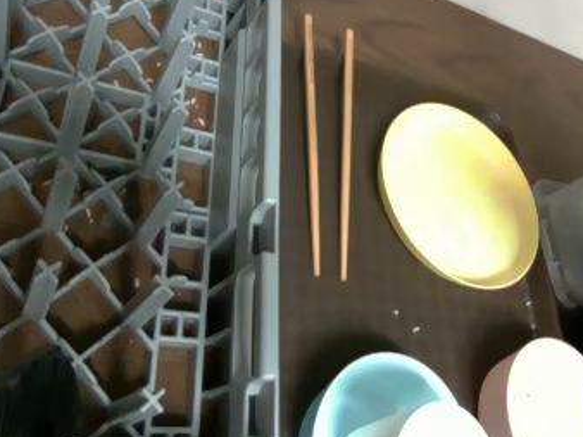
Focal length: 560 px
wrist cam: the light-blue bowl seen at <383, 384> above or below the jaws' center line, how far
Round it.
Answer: Just 0.22 m down.
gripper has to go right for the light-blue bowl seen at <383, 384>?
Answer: yep
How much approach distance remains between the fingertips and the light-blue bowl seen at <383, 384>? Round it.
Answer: 0.21 m along the approach axis.
